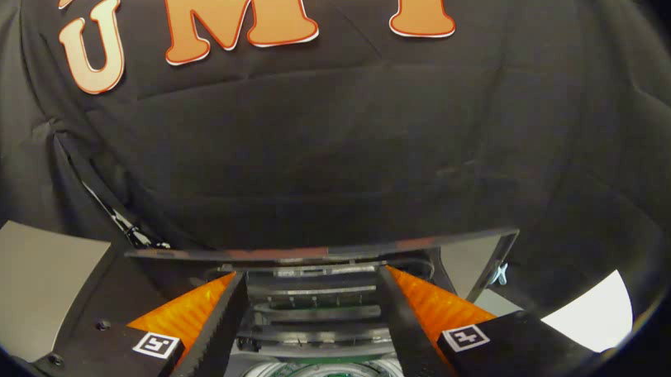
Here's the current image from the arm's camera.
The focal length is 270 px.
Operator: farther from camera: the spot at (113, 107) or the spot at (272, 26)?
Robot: spot at (113, 107)
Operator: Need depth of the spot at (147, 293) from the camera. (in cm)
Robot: 26.3
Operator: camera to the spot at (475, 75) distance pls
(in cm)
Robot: 57.7
